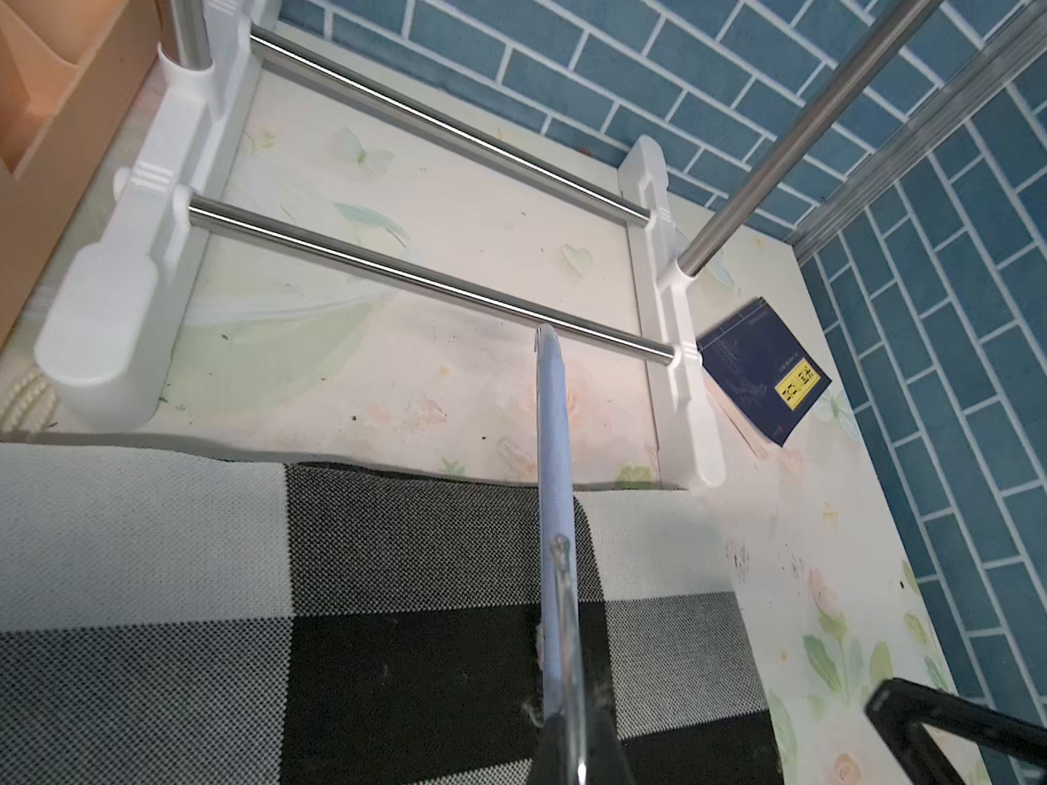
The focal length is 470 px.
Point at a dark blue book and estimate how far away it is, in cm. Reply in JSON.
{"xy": [759, 364], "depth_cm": 52.5}
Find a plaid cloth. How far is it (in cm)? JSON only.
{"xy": [224, 652], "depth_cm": 20.9}
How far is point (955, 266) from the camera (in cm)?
55.3
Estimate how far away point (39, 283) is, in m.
0.244
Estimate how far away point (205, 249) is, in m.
0.289
